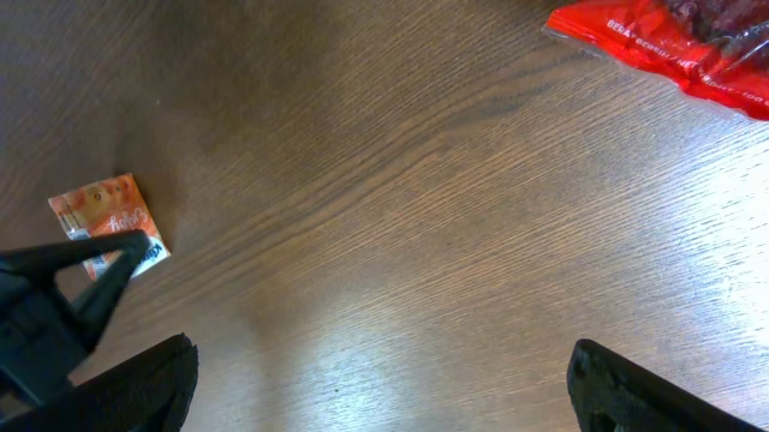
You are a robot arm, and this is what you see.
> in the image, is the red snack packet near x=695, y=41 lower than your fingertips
no
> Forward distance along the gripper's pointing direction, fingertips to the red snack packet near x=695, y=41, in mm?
73 millimeters
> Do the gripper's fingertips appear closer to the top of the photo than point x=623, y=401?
yes
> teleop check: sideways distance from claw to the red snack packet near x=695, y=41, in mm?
right by 106 millimeters
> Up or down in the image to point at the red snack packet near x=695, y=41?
up
